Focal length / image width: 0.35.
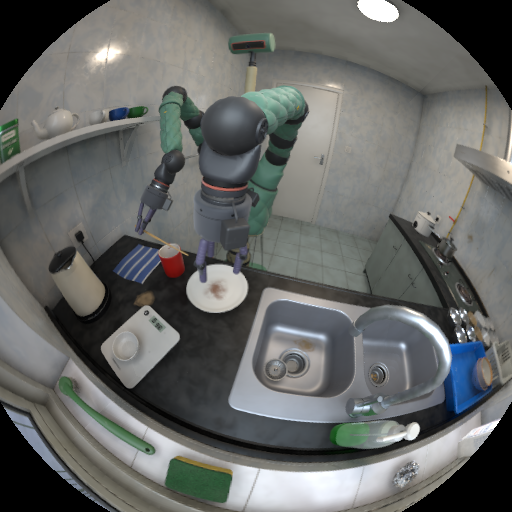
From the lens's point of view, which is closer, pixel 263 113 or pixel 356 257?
pixel 263 113

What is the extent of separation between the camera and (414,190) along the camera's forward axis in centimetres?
154.0

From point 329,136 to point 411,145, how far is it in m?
1.24

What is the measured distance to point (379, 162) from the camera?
175.9 centimetres

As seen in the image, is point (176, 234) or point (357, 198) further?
point (357, 198)

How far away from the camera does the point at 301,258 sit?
1982 millimetres

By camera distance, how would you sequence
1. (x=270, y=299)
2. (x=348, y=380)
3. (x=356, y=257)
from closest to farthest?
(x=348, y=380), (x=270, y=299), (x=356, y=257)

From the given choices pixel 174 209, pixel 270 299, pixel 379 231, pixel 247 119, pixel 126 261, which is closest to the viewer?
pixel 247 119

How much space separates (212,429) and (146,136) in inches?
47.65

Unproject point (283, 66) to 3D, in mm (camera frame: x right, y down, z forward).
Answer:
(345, -2380, 1289)

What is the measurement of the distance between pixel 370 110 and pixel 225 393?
9.316 ft

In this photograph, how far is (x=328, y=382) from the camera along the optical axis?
45.5cm

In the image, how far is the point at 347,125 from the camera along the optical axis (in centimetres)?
161.0

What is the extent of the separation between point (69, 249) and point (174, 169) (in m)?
0.42

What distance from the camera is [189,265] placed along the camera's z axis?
0.64 metres

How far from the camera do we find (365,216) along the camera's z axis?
2302 millimetres

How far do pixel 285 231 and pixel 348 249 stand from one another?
3.019 feet

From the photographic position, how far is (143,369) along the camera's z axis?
31.5 cm

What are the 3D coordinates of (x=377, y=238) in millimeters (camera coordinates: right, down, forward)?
(2004, -289, 2445)

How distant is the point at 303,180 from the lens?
2279 mm

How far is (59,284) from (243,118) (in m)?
0.61

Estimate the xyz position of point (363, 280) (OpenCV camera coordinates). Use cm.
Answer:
(123.8, 28.2, 177.4)

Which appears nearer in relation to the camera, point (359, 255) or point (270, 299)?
point (270, 299)
